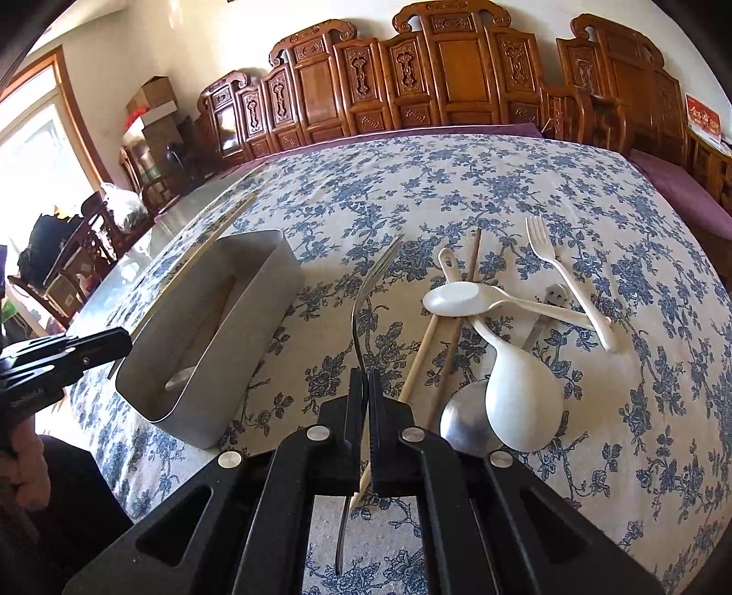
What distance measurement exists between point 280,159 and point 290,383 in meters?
0.74

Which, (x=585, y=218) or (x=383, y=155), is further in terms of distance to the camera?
(x=383, y=155)

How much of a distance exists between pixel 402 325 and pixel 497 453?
15.3 cm

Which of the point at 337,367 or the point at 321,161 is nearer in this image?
the point at 337,367

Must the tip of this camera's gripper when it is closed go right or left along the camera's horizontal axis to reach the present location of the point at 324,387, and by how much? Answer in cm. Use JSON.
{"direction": "left", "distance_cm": 3.0}

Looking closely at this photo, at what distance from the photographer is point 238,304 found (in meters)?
0.20

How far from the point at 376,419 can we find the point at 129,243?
6.458 feet

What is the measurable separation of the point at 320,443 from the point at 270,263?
0.19m

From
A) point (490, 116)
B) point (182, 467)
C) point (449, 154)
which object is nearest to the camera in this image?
point (182, 467)

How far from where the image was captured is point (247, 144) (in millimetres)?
1421

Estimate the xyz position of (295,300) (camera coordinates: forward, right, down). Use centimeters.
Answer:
(26.8, -6.6, -0.8)

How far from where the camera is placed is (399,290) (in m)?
0.24

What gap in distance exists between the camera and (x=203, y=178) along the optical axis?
1577 mm

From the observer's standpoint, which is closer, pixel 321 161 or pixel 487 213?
pixel 487 213

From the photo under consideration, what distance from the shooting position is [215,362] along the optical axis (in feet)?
0.58

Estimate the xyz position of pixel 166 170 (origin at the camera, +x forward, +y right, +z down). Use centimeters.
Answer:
(140.9, -136.3, -95.3)

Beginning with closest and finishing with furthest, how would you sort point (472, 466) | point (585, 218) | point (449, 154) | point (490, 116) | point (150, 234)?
point (472, 466), point (585, 218), point (449, 154), point (150, 234), point (490, 116)

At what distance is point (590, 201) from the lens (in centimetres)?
26.5

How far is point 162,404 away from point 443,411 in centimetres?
26.0

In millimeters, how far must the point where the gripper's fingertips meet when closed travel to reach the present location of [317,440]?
56

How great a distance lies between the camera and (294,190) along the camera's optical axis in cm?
47.9

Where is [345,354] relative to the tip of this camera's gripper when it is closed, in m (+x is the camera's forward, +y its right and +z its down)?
(0.081, -0.015, -0.003)

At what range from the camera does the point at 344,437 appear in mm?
81

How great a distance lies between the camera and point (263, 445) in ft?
0.57

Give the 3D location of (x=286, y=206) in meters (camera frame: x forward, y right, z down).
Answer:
(0.441, -0.132, -0.173)

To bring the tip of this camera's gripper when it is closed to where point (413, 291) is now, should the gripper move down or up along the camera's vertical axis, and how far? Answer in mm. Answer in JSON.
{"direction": "up", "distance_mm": 51}

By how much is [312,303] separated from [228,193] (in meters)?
0.55
